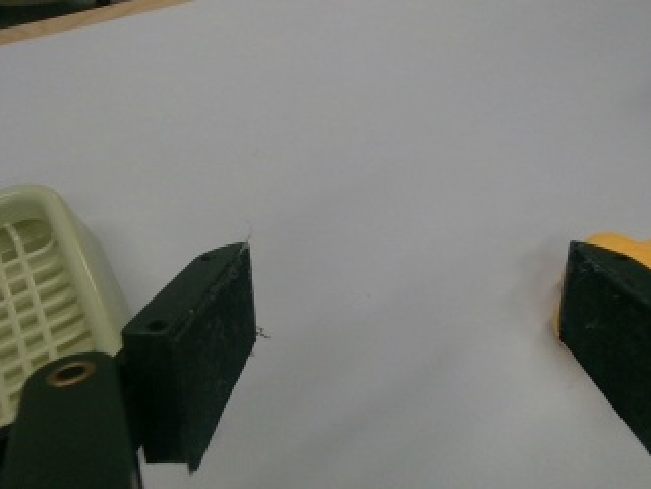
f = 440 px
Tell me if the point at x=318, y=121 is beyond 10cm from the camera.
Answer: yes
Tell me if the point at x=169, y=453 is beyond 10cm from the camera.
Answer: no
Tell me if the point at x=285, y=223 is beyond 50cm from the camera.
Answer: no
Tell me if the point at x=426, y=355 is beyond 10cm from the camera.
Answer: yes
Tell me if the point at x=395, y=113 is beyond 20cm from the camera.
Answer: yes
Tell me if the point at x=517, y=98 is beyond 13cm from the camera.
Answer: yes
